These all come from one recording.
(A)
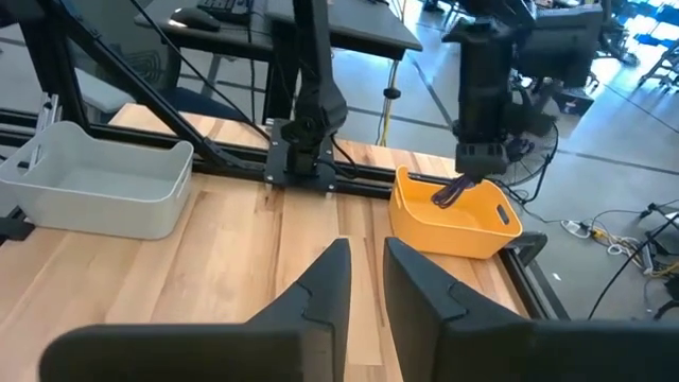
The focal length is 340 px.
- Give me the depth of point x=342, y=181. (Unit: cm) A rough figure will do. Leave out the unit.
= 63
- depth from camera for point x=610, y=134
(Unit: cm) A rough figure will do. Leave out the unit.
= 367
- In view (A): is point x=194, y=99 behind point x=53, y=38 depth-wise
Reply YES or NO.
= YES.
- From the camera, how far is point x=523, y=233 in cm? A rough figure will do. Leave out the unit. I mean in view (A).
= 59
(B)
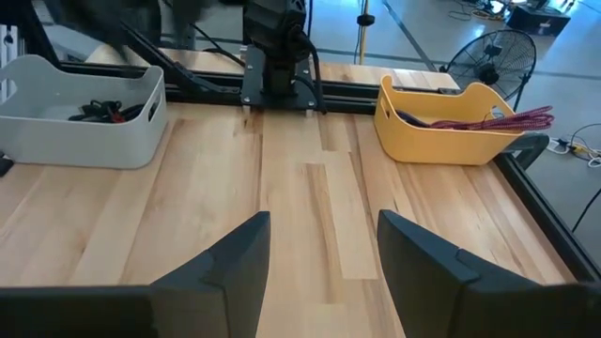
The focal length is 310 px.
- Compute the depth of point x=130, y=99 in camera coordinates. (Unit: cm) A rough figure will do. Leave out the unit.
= 45
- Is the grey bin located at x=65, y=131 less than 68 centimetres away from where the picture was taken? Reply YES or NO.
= YES.
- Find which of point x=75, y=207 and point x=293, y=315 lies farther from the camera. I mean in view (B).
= point x=75, y=207
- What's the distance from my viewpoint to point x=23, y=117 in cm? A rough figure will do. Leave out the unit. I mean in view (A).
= 55
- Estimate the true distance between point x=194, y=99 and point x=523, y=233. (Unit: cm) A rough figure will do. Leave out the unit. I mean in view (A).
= 135
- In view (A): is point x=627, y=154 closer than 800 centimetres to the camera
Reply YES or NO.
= YES.
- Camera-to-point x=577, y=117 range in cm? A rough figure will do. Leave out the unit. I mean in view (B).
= 230
